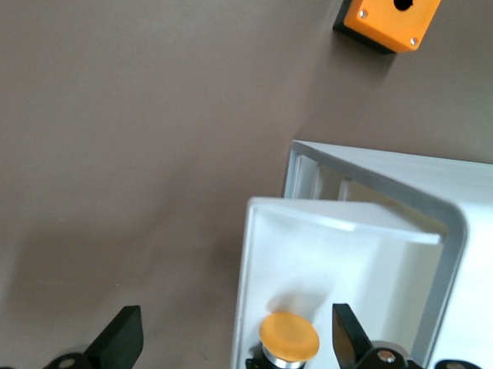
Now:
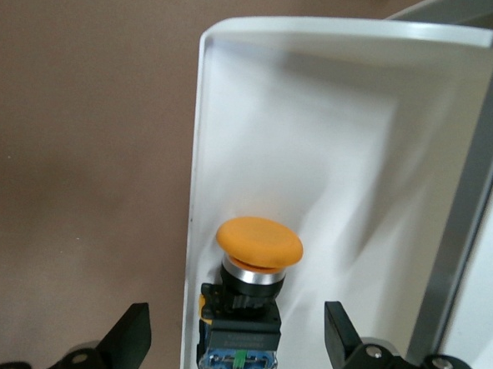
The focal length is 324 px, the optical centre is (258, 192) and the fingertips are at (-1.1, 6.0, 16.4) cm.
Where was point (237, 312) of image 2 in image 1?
out of view
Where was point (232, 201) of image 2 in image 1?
[270, 302]
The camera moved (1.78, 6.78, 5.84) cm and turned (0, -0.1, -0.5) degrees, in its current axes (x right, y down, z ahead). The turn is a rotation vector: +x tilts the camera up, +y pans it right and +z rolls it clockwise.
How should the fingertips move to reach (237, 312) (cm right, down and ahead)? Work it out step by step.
Match in image 1: out of view, so can't triangulate
Depth ~ 13.9 cm
Right of the camera = (x - centre x) * depth / focal length = (237 - 258) * 13.9 / 324 = -0.9 cm
Down from the camera = (y - centre y) * depth / focal length = (312 - 192) * 13.9 / 324 = 5.1 cm
From the fingertips = (right, down, depth) - fingertips = (-0.9, 5.1, 13.9) - (-1.1, 6.0, 16.4) = (0.2, -0.9, -2.5) cm
Between the fingers? maybe
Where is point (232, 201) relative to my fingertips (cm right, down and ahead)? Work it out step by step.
Match in image 1: (270, 302)
Lens distortion: small
Corrected for the turn = (270, 302) rotated by (0, 0.1, 0.5) degrees = (270, 302)
Disparity in y = 302 - 201 = 101 px
Pixels from centre = 302 - 192 = 110 px
Depth = (focal length * move down - pixels from centre * move ahead) / disparity = (324 * 6.78 - 110 * 5.84) / 101 = (2196.72 - 642.4) / 101 = 1554.32 / 101 = 15.4 cm
Right of the camera = (x - centre x) * depth / focal length = (232 - 258) * 15.4 / 324 = -1.2 cm
Down from the camera = (y - centre y) * depth / focal length = (201 - 192) * 15.4 / 324 = 0.4 cm
From the fingertips = (right, down, depth) - fingertips = (-1.2, 0.4, 15.4) - (-1.1, 6.0, 16.4) = (-0.1, -5.6, -1.0) cm
Between the fingers? no
